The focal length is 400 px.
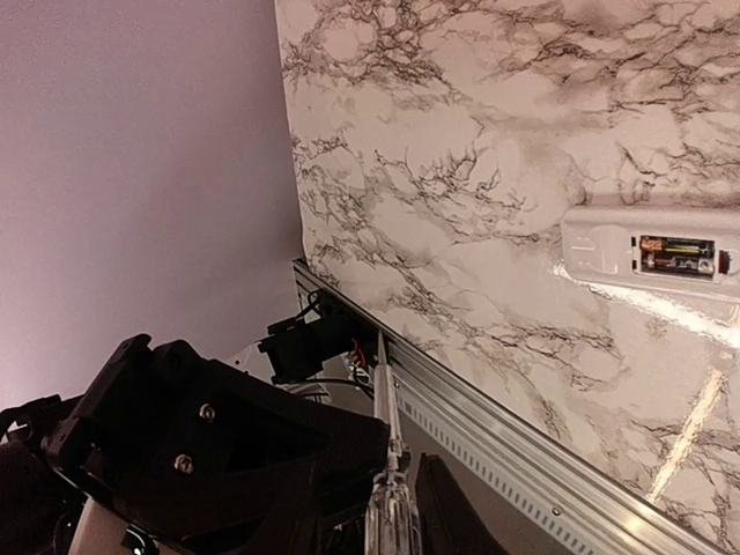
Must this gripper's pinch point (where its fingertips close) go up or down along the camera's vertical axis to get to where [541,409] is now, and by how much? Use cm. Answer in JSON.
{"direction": "down", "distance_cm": 6.8}

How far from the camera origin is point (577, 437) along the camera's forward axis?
28.2 cm

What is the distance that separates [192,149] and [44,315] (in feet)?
1.277

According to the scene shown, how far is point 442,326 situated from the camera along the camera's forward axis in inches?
16.26

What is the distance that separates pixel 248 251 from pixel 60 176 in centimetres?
36.1

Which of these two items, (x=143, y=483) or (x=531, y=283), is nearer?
(x=143, y=483)

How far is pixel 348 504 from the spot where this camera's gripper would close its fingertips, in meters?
0.020

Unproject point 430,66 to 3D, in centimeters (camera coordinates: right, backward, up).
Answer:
(6.0, -30.9, 17.9)

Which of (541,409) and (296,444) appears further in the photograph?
(541,409)

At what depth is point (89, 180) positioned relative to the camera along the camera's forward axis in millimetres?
524

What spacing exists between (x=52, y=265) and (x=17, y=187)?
14.3cm

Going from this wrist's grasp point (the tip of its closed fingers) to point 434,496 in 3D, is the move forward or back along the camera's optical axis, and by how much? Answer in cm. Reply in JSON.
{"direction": "back", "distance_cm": 2.0}

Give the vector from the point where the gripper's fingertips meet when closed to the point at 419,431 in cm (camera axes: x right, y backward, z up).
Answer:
(7.9, -43.0, -16.8)

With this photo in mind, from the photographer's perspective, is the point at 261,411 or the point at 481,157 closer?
the point at 261,411

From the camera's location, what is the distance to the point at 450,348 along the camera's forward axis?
40.9cm

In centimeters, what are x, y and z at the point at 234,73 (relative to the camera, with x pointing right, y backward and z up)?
(-21.2, -58.8, 33.6)

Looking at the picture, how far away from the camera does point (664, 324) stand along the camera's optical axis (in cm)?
19.9

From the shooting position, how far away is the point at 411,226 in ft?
1.344

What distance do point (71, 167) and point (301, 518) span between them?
2.168 feet

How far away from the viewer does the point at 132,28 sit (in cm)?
48.0

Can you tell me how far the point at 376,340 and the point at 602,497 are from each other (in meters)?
0.350

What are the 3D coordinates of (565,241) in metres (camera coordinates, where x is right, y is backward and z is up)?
(0.133, -0.234, 0.022)

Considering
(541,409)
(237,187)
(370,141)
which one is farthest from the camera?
(237,187)

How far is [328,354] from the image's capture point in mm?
571

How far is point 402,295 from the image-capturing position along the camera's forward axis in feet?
1.521

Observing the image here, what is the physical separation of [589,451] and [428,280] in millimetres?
231

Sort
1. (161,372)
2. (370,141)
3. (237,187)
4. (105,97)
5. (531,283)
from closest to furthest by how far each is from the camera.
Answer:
(161,372), (531,283), (370,141), (105,97), (237,187)
